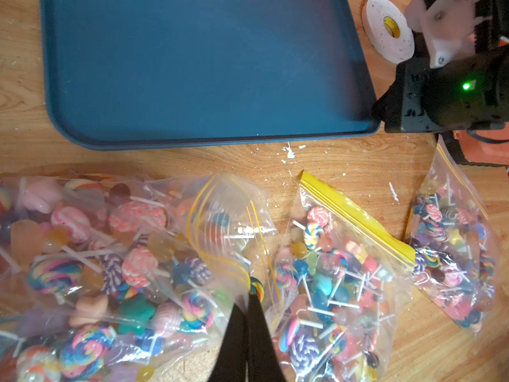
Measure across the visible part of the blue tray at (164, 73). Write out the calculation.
Real size ≈ 39.2 cm
Edge pixels: (44, 74), (369, 74)
Size in the image = 369 - 44 = 325 px
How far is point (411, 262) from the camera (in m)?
0.263
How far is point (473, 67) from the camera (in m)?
0.187
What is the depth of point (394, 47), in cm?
37.3
